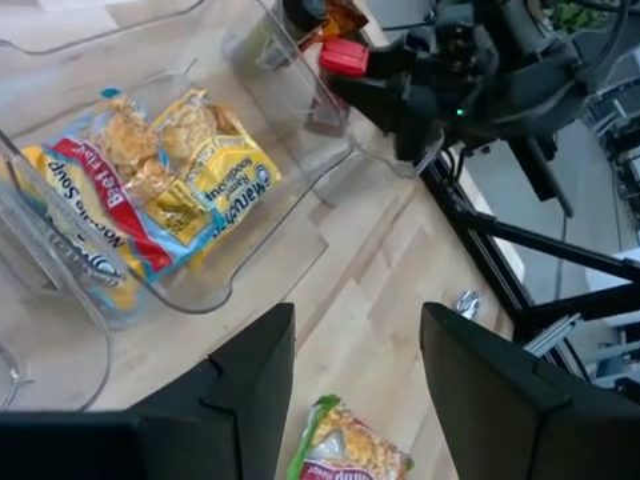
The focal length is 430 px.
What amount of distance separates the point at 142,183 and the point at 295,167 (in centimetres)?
23.8

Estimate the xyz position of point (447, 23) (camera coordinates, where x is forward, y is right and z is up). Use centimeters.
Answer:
(39.1, 11.6, 19.7)

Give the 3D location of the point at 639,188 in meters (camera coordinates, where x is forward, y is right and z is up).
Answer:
(5.067, 3.801, 0.611)

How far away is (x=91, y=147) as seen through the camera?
0.26m

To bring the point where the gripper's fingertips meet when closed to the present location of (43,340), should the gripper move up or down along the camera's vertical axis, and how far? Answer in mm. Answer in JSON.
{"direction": "down", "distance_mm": 42}

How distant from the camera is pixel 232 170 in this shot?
35.6 cm

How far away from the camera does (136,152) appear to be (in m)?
0.28

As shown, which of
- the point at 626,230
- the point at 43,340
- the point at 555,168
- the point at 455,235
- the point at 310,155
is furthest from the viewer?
the point at 626,230

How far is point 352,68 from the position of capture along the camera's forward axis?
0.43m

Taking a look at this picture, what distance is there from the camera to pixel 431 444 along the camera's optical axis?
490 millimetres

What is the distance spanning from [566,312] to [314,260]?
49.2cm

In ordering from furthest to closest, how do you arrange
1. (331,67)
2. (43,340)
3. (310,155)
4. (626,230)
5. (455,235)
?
(626,230) → (455,235) → (310,155) → (331,67) → (43,340)

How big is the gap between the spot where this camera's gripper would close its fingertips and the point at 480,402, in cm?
3.9

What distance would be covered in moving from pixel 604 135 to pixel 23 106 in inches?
244.68

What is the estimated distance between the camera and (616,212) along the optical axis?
5190 millimetres

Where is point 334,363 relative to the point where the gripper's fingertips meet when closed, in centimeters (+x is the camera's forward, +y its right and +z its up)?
(31.9, 0.3, -10.3)

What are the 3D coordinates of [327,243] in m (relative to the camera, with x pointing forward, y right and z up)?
(0.485, 0.008, -0.004)

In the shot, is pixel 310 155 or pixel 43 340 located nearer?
pixel 43 340

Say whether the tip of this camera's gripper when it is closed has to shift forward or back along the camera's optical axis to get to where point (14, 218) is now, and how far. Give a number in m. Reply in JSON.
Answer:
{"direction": "forward", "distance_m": 0.129}

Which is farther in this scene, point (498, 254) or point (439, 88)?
point (498, 254)

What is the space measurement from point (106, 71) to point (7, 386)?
0.25 metres

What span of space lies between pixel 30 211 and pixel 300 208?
10.61 inches

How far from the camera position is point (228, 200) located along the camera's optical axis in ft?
1.13

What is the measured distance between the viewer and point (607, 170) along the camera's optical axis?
536.6 centimetres

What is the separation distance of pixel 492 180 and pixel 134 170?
11.025 ft

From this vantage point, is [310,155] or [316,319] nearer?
[316,319]

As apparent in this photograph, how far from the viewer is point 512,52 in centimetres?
43.3
